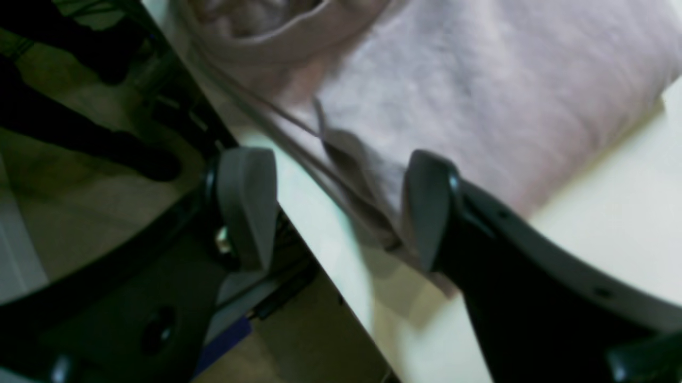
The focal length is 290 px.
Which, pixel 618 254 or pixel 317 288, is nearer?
pixel 618 254

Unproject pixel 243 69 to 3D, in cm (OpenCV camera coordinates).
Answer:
(-6.2, -7.7, 18.3)

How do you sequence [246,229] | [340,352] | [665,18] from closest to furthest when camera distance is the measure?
[246,229] < [665,18] < [340,352]

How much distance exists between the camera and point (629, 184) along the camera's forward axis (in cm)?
16.3

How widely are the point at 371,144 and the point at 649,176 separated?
15.9cm

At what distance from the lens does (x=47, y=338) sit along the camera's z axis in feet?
0.137

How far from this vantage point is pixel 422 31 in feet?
0.557

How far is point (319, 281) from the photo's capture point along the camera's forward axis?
92.9cm

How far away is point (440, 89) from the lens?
16.1 cm

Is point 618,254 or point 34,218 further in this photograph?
point 34,218

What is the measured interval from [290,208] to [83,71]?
4.671 feet

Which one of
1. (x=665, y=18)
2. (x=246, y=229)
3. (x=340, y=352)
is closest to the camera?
(x=246, y=229)

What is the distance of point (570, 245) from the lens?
0.165 m

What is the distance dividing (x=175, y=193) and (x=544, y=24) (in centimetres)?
113.9

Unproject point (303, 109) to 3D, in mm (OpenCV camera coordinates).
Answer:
(-23, -50, 179)

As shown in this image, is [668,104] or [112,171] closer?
[668,104]

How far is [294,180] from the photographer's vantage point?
18.2cm

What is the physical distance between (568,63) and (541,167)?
2.19 inches

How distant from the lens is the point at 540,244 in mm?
64

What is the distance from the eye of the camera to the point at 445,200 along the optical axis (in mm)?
83

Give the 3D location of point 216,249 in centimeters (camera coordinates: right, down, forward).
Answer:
(-3.6, 1.6, 8.3)

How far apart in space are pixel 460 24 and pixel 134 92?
50.05 inches
